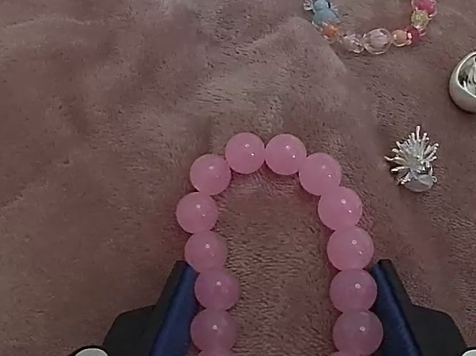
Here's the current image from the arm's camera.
Can you estimate how wide the small silver brooch near column 412, row 158 actually is, in centimeters? Number only. Answer: 1.8
From the camera, how far is the small silver brooch near column 412, row 158, in centimeters? Number only. Answer: 14.2
